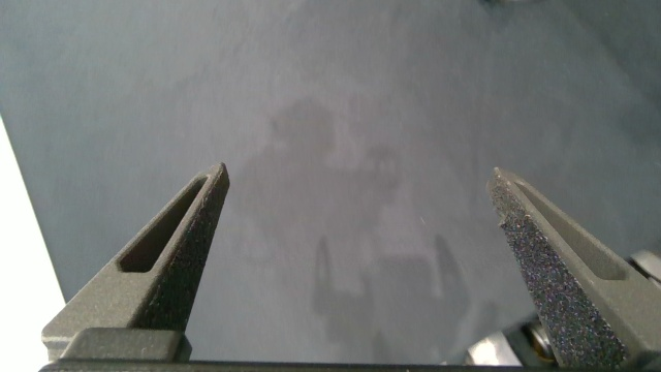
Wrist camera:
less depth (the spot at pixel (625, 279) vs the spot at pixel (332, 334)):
The spot at pixel (625, 279)
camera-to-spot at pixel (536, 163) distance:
0.301 m
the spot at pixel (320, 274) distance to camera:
0.310 m
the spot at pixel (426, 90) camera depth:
0.327 m
